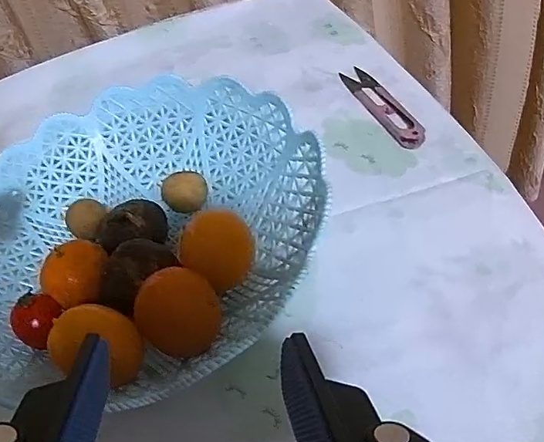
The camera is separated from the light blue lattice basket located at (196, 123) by 28.6 cm.
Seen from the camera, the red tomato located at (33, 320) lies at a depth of 20.4 cm.
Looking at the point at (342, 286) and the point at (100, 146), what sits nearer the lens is the point at (342, 286).
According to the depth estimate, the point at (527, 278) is 21.6 cm from the camera.
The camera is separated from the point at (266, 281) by 21.9 cm.
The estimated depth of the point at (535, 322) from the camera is 19.9 cm.
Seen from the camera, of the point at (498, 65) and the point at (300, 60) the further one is the point at (498, 65).
